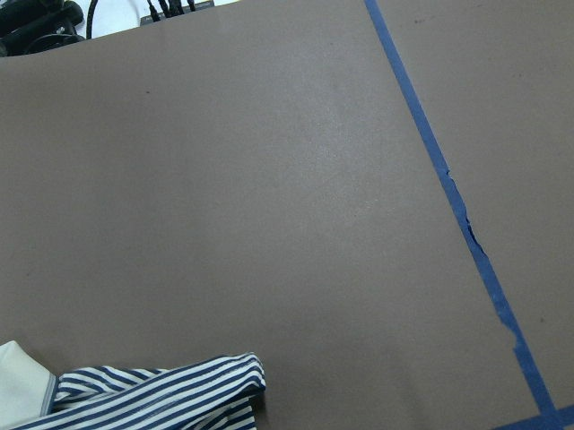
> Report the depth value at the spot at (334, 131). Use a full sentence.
The scene depth at the spot at (334, 131) is 0.338 m.
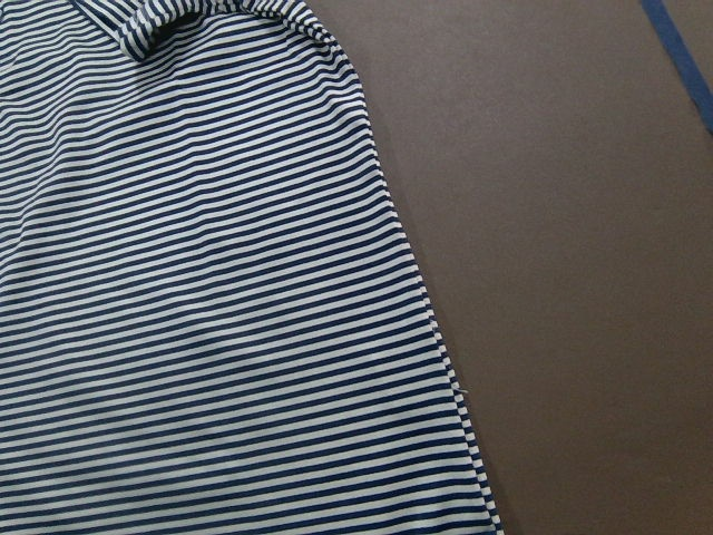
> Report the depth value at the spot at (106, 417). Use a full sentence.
The scene depth at the spot at (106, 417) is 0.290 m.
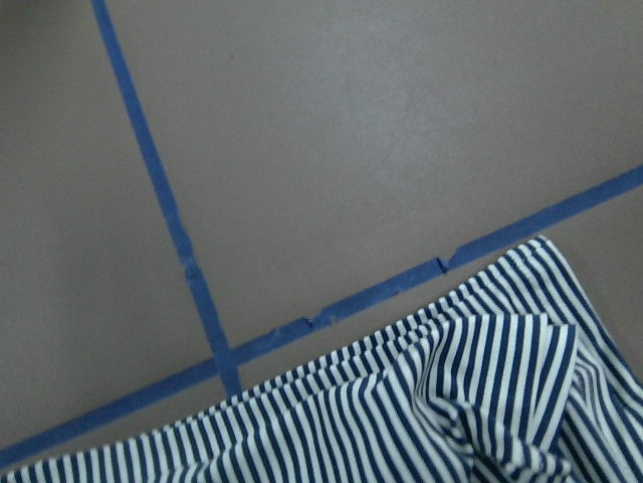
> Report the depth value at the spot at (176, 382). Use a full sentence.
The scene depth at the spot at (176, 382) is 0.247 m.
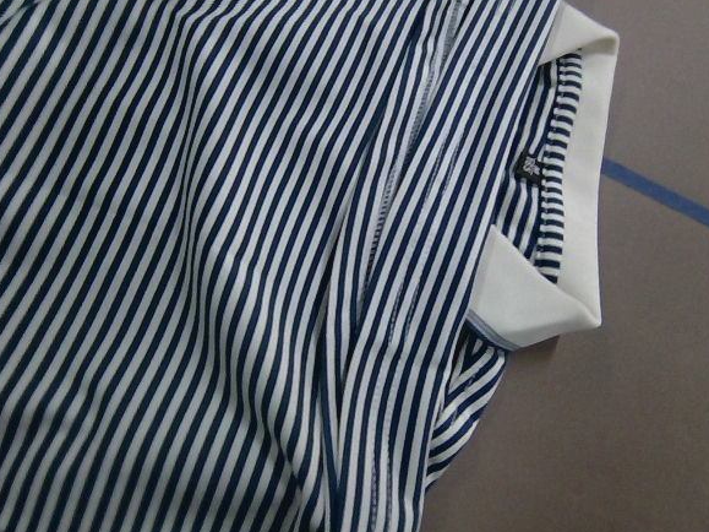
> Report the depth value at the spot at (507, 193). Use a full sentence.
The scene depth at the spot at (507, 193) is 0.262 m.
